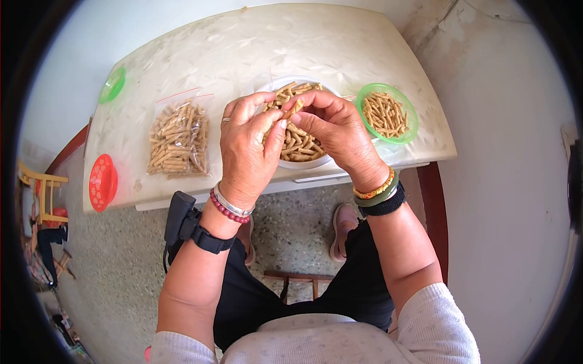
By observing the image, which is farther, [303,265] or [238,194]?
[303,265]

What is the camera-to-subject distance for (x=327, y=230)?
31.31 inches

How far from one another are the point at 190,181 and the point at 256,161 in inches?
10.10

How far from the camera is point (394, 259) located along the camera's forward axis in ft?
0.79

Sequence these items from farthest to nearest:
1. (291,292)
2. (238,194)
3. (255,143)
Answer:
1. (291,292)
2. (238,194)
3. (255,143)

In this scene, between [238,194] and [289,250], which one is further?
[289,250]

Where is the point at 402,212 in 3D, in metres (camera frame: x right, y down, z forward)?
(0.140, 0.034, 0.223)

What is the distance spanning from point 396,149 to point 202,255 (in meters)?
0.45

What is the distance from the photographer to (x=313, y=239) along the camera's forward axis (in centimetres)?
78.7

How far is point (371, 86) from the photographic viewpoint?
14.91 inches

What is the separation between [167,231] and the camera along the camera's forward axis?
202 millimetres

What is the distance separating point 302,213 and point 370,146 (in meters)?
0.62

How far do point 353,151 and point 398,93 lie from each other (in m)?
0.33

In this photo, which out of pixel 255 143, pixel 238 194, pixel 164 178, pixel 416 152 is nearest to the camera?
pixel 255 143

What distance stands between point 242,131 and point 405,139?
35.9 cm

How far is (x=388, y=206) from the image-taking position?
22.3cm

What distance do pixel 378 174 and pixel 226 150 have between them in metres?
0.18

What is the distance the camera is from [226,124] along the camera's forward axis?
194 mm

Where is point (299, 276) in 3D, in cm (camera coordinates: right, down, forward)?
(0.2, 38.7, 74.4)

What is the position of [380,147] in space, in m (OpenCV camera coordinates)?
(0.192, -0.094, 0.404)

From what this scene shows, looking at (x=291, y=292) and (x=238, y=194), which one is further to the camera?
(x=291, y=292)

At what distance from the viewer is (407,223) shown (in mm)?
225

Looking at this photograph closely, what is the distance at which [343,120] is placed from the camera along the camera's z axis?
0.20m
